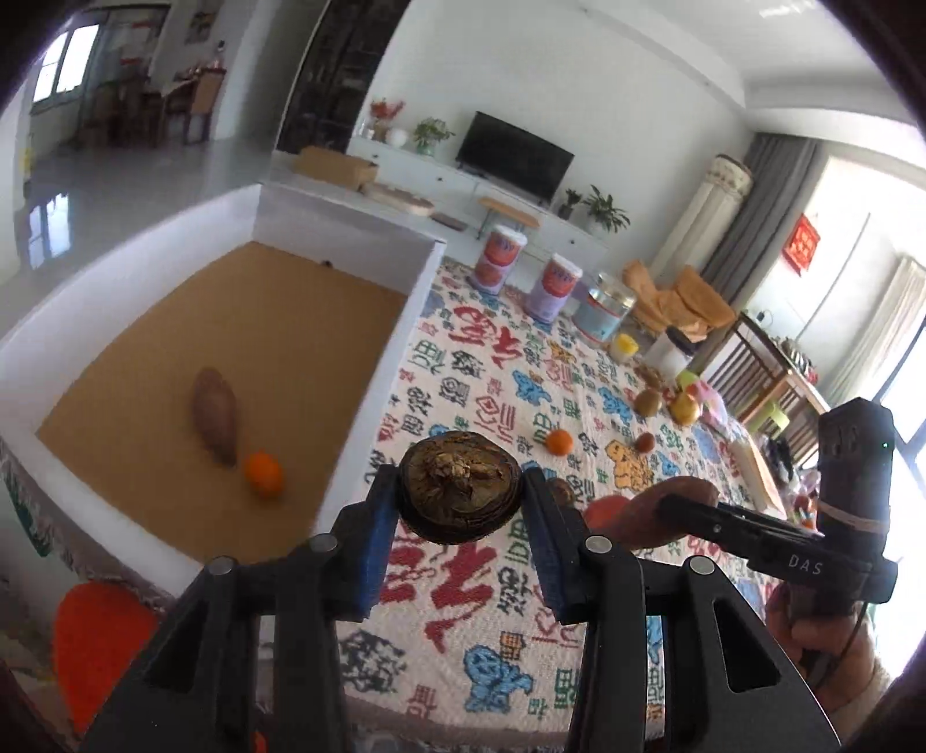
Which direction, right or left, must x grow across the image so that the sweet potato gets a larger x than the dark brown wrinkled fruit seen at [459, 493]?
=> Left
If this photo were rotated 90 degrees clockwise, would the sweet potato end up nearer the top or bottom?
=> Top
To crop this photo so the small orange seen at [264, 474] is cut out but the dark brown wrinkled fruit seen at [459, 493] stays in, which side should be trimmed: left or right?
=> Left
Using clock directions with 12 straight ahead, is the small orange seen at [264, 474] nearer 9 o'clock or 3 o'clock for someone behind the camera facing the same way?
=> 9 o'clock
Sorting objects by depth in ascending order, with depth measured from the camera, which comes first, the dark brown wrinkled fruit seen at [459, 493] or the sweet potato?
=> The dark brown wrinkled fruit
